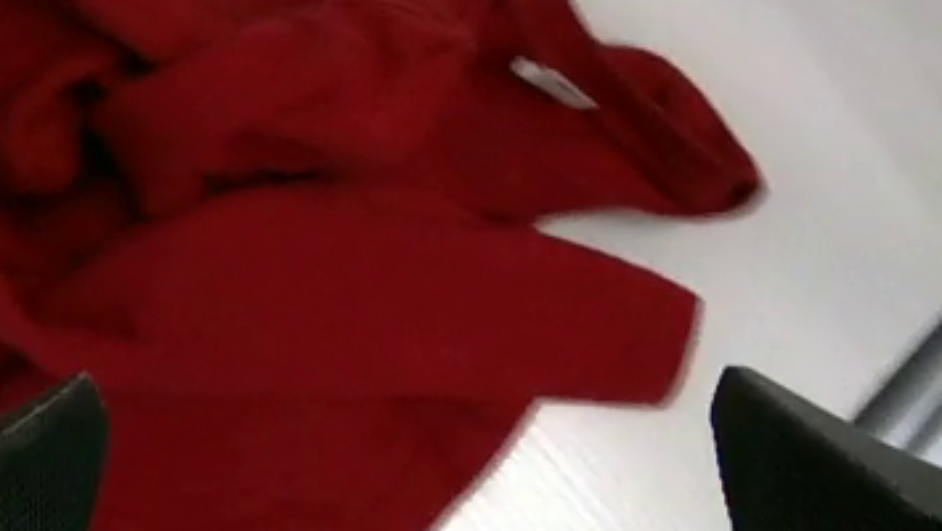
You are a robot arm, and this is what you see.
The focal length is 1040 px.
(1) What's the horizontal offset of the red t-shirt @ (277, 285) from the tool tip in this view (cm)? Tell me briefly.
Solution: The arm's lateral step to align the jaws with the red t-shirt @ (277, 285) is 4.0cm left.
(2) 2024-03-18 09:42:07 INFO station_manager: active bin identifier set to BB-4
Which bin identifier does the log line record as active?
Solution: BB-4
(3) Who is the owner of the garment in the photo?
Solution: The photo does not show this.
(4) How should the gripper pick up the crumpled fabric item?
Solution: Pinch a raised fold of the fabric gently between the jaws and lift slowly so that it does not snag.
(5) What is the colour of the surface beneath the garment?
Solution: White
